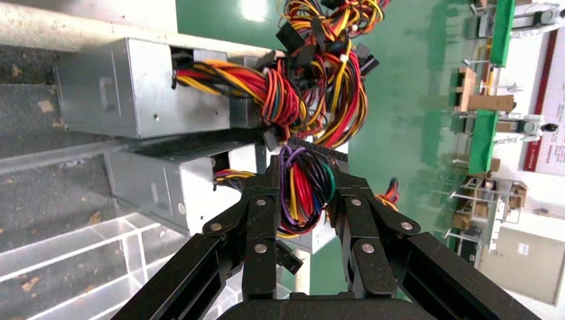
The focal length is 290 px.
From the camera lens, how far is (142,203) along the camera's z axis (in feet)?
0.79

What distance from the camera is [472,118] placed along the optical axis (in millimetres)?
3284

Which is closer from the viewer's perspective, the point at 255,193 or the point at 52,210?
the point at 255,193

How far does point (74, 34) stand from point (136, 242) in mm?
195

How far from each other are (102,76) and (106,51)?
0.059 ft

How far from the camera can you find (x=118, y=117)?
17.9 cm

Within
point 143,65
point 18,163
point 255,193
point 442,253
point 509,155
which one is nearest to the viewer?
point 442,253

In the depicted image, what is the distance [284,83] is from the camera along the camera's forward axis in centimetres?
18.8

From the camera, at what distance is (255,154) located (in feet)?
0.79

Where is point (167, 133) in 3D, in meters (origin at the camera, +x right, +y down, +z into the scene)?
(-0.073, -0.019, 0.182)

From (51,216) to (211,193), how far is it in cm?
14.4

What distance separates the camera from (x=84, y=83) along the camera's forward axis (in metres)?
0.20

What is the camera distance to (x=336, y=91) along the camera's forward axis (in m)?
0.22

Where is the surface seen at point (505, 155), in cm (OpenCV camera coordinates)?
(265.9, -9.2, 346.1)

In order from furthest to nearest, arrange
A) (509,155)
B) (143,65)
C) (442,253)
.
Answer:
(509,155) > (143,65) > (442,253)

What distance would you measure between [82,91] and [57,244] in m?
0.13

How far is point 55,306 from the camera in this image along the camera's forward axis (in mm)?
248

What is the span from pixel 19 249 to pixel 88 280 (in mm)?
63

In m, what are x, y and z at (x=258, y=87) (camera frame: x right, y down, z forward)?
(-0.017, -0.050, 0.190)

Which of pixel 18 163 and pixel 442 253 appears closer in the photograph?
pixel 442 253

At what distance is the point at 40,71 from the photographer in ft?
0.73

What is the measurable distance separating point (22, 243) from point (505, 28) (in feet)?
13.96

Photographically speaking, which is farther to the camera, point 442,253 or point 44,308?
point 44,308
